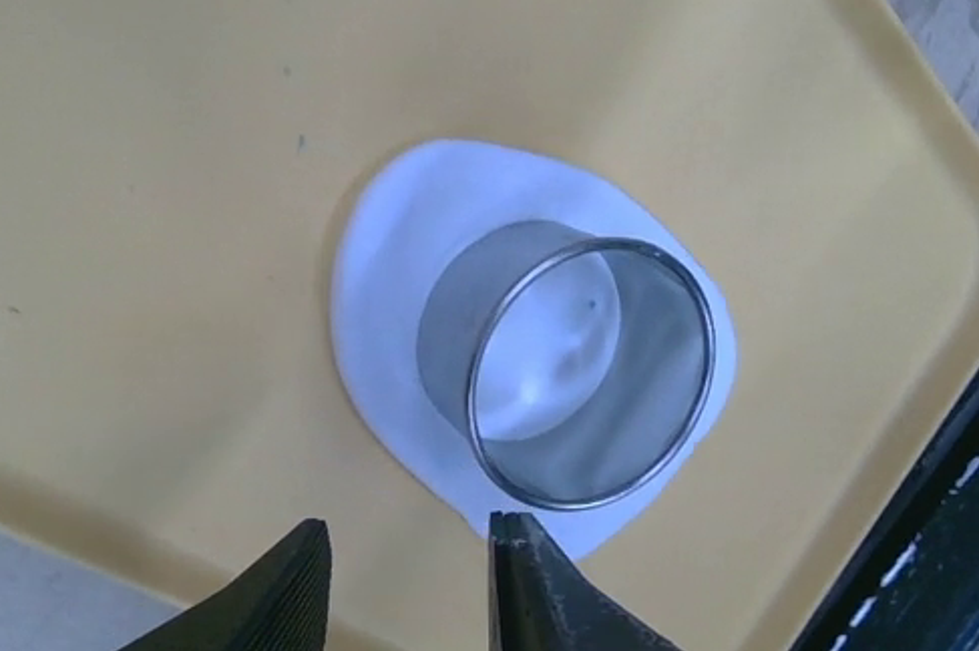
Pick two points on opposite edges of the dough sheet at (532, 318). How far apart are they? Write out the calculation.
Actual span ≈ 8.8 cm
Edges: (404, 463), (635, 203)
Span in pixels = √((635 - 404)² + (463 - 203)²) = 348 px
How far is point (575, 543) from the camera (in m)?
0.244
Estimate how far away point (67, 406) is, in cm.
17.9
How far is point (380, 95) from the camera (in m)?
0.188
